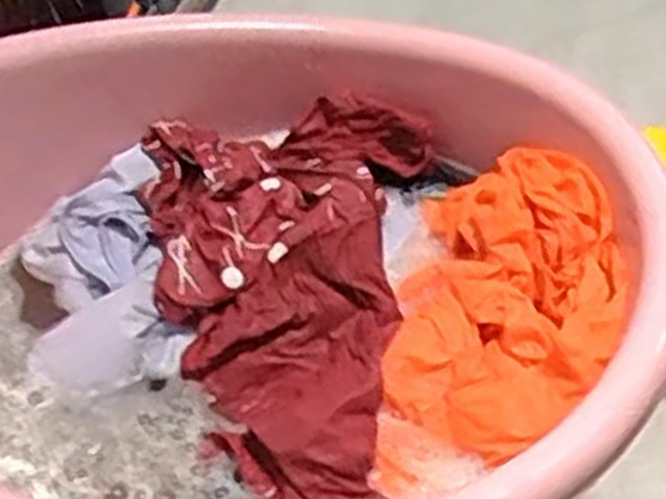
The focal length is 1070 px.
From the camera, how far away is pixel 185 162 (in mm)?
766

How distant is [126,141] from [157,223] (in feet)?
0.234

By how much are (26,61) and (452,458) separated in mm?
374

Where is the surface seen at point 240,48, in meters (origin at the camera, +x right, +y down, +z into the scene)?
(-0.067, -0.145, 0.769)

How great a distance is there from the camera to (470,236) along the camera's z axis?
72.0cm

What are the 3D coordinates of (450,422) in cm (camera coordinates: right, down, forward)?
(7.3, 10.7, 65.8)

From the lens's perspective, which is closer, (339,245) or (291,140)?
(339,245)

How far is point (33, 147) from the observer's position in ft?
2.350

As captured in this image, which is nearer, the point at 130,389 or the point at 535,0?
the point at 130,389

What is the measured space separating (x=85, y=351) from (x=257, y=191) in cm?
15.5

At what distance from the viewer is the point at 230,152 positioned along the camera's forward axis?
2.410 feet

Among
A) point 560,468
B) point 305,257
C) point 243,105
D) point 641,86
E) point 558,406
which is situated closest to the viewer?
point 560,468

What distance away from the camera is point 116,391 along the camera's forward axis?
2.239 ft

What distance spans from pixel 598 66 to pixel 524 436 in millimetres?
649

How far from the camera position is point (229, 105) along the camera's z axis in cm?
78.9

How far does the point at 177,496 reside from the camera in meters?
0.638

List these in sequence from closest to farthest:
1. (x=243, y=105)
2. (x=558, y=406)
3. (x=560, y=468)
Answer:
1. (x=560, y=468)
2. (x=558, y=406)
3. (x=243, y=105)

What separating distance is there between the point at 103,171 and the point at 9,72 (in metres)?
0.121

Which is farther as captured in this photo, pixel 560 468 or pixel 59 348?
pixel 59 348

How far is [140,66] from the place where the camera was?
0.734 meters

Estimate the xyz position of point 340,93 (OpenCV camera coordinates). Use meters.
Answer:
(0.006, -0.120, 0.821)

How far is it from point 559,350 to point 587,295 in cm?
4.6

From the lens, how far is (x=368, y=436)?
632mm
